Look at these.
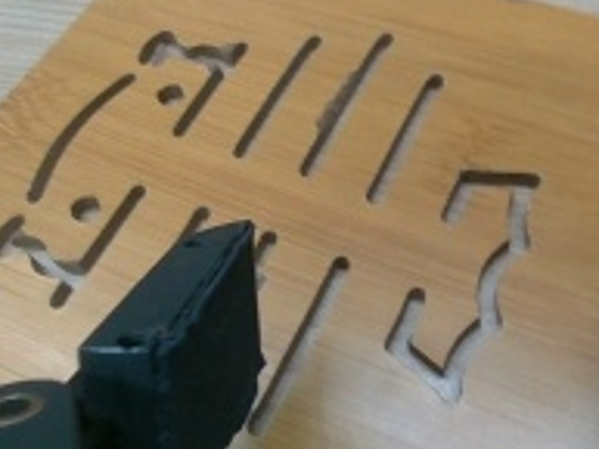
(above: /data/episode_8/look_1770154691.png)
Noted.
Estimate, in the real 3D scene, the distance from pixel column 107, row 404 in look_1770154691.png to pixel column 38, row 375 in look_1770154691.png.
66 mm
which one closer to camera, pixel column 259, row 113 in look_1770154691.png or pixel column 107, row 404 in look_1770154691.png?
That would be pixel column 107, row 404 in look_1770154691.png.
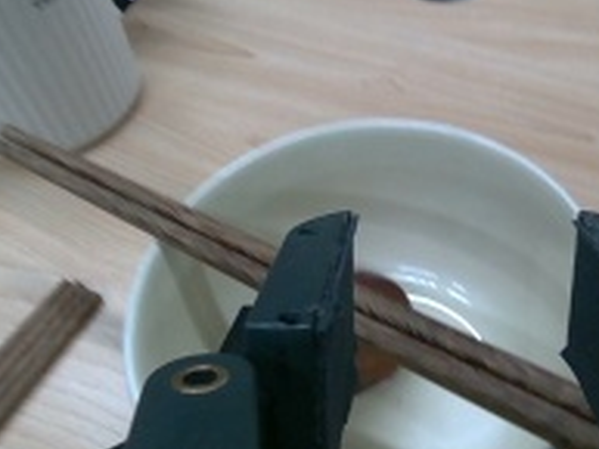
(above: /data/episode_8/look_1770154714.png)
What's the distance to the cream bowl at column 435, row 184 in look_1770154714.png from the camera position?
I'd estimate 206 mm.
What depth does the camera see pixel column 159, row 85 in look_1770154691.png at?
It's about 160 mm away.
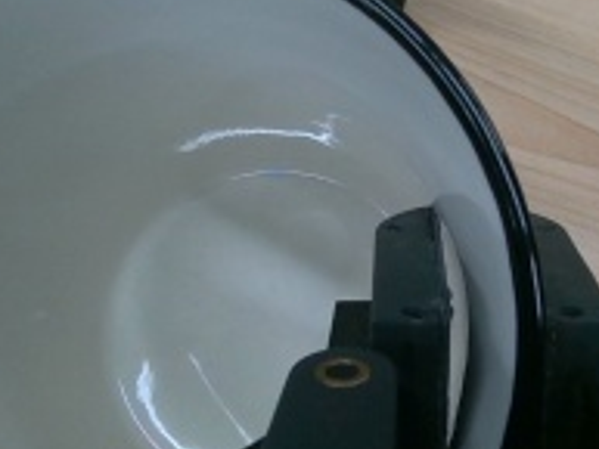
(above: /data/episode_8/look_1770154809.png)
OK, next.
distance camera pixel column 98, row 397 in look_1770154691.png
68 mm from the camera.
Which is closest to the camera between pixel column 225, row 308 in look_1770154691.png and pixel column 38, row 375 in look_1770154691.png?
That would be pixel column 225, row 308 in look_1770154691.png.
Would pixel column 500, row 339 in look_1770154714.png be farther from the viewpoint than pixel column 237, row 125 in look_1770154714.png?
nope
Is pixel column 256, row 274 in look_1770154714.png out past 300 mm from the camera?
nope
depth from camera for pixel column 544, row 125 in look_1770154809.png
Close to 171 mm.
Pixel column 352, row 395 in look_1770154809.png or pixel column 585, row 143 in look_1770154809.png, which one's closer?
Pixel column 352, row 395 in look_1770154809.png.
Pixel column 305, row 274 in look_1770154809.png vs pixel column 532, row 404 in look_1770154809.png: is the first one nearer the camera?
nope
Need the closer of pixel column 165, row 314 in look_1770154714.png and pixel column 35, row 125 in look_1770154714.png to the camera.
The nearer one is pixel column 165, row 314 in look_1770154714.png.
